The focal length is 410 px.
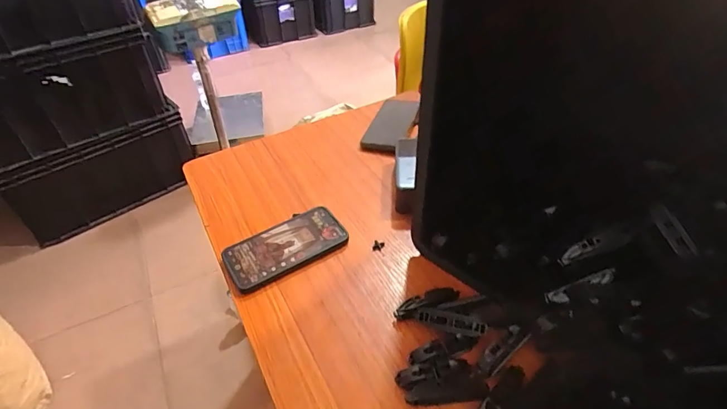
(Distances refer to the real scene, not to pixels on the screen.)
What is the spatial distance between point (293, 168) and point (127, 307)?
0.896m

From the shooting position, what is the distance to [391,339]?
46.4 centimetres

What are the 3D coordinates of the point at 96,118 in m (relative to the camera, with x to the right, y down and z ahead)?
(-0.897, -0.287, 1.366)

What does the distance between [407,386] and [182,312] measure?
103.6cm

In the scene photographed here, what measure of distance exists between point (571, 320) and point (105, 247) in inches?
60.28

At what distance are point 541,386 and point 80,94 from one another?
150.8 centimetres

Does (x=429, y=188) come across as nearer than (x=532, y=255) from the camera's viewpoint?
No

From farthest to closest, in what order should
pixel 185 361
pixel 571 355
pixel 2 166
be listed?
1. pixel 2 166
2. pixel 185 361
3. pixel 571 355

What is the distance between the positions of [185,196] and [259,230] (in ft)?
3.706

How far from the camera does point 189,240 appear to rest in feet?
4.779

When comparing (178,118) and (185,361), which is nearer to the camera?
(185,361)

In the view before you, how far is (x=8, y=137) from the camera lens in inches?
48.71

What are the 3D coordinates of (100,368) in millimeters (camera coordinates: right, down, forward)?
(-708, 441, 1097)

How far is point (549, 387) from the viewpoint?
1.295ft

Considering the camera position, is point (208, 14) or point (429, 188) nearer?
point (429, 188)

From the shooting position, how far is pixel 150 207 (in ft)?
5.236

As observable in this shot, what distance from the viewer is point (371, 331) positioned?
47.3 cm

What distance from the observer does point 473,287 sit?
19.22 inches

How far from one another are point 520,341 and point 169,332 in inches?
42.03

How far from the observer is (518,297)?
0.467m

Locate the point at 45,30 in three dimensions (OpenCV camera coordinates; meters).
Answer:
(-0.911, -0.500, 1.168)

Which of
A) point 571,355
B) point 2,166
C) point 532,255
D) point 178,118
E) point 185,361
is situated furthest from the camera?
point 178,118

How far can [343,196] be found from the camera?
2.197ft
